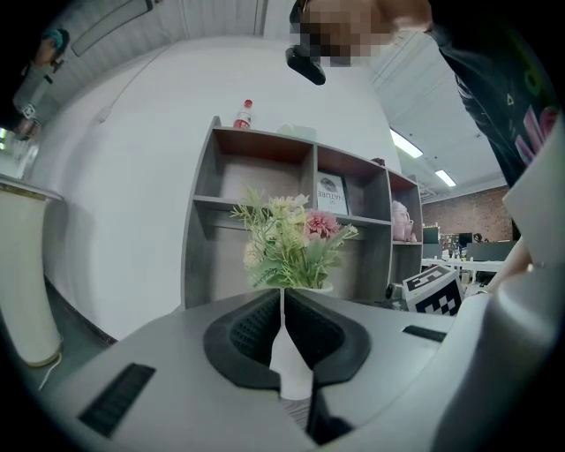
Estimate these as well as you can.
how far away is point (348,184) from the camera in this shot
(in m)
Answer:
It's about 0.535 m away.
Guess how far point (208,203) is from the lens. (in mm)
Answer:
It's about 323 mm away.
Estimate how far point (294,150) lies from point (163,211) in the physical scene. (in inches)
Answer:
It comes to 20.7 in.
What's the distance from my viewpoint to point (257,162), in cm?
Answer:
About 47.5 cm from the camera.
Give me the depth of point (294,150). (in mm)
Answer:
Roughly 420 mm.
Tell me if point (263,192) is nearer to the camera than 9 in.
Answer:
Nope
